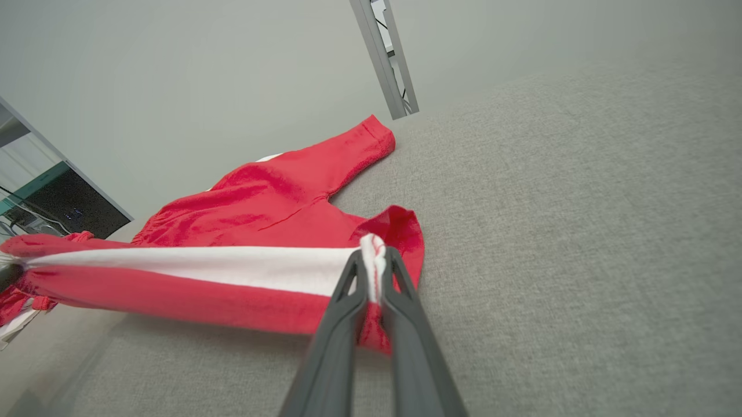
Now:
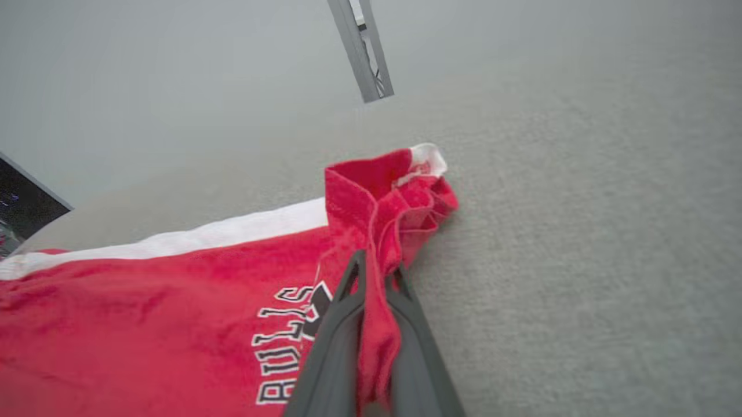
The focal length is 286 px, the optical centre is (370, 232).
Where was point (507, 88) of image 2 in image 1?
[515, 99]
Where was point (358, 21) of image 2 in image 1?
[387, 48]
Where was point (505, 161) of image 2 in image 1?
[511, 152]
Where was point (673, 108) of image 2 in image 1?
[647, 106]
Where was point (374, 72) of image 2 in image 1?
[401, 92]
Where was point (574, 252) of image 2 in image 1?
[557, 208]
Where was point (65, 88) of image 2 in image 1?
[136, 112]
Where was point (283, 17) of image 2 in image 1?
[322, 48]
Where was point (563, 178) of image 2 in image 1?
[554, 160]
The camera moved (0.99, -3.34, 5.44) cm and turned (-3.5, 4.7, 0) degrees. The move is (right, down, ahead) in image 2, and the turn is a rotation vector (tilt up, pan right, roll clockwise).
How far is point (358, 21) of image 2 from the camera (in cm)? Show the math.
In image 1: (387, 48)
Lens distortion: small
Corrected for the turn = (387, 48) rotated by (3.5, -4.7, 0) degrees = (364, 23)
Disparity in x = 364 − 358 = 6 px, too small to triangulate
Depth ≈ 51.8 cm
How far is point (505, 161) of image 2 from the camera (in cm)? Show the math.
In image 1: (511, 152)
Lens distortion: small
Corrected for the turn = (511, 152) rotated by (3.5, -4.7, 0) degrees = (485, 136)
Disparity in y = 136 − 161 = -25 px
Pixels from centre = 136 − 232 = -96 px
Depth = (focal length × move down − pixels from centre × move ahead) ÷ disparity = (286 × (-3.34) − (-96) × 5.44) ÷ (-25) = (-955.24 − (-522.24)) ÷ (-25) = -433 ÷ (-25) = 17.3 cm
